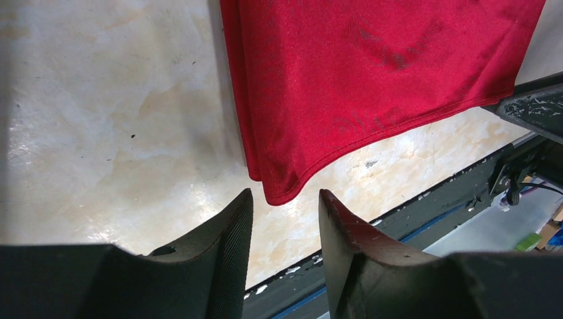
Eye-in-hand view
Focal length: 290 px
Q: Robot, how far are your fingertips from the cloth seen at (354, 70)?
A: The gap between the jaw tips and the cloth seen at (354, 70) is about 8.0 centimeters.
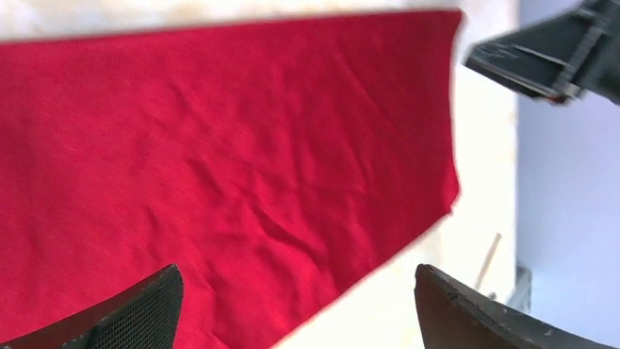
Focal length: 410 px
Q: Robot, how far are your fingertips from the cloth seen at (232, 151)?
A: The gap between the jaw tips and the cloth seen at (232, 151) is about 14.5 centimeters.
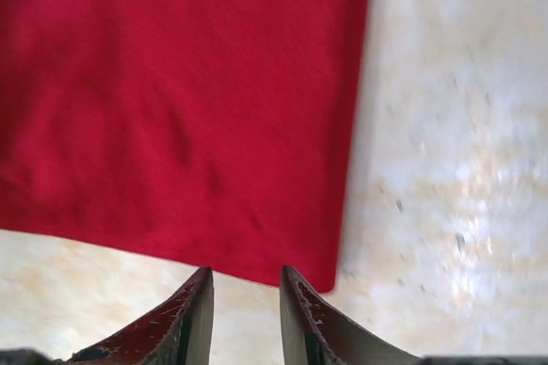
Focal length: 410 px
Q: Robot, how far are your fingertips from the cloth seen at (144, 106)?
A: The gap between the jaw tips and the cloth seen at (144, 106) is about 10.2 centimeters.
